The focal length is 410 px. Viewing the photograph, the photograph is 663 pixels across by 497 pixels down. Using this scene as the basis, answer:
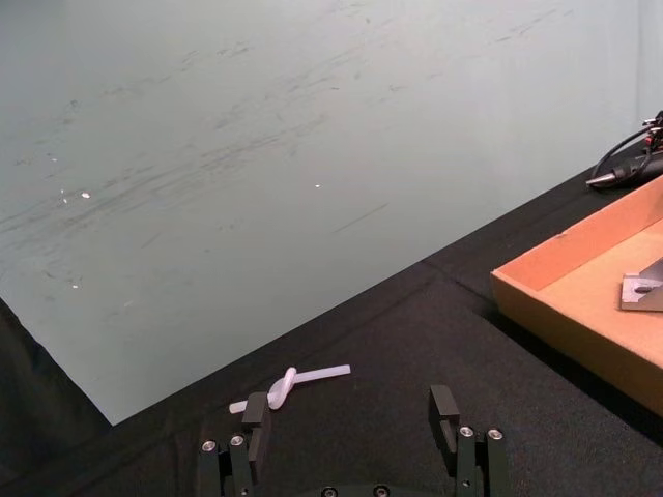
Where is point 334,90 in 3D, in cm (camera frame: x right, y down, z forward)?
(0.2, -24.5, 65.8)

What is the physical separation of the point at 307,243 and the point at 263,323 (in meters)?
0.163

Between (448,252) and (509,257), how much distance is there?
6.5 cm

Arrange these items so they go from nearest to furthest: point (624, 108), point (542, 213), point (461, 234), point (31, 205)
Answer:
point (542, 213) → point (31, 205) → point (461, 234) → point (624, 108)

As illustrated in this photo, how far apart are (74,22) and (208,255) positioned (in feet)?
1.193

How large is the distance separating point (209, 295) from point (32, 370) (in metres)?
0.254

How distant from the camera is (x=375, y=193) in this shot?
0.731 m

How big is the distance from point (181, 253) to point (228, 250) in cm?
7.2

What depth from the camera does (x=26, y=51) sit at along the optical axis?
1.710 feet

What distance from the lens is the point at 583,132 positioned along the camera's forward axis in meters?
0.855

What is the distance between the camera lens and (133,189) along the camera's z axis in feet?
1.969

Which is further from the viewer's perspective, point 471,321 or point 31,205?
point 31,205

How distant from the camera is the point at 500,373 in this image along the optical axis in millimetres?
279

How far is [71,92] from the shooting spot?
1.796ft

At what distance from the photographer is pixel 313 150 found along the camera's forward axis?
0.672 m

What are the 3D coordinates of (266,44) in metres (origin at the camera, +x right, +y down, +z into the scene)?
(-0.099, -0.297, 0.608)

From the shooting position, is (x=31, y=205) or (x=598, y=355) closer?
(x=598, y=355)

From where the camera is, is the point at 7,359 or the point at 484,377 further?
the point at 7,359

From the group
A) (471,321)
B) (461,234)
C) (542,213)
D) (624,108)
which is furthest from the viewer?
(624,108)

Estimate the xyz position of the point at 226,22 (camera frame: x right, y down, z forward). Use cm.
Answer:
(-15.4, -31.7, 58.4)

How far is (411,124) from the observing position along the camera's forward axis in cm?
72.0

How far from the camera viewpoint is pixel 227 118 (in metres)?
0.617

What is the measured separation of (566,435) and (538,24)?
77.4 cm
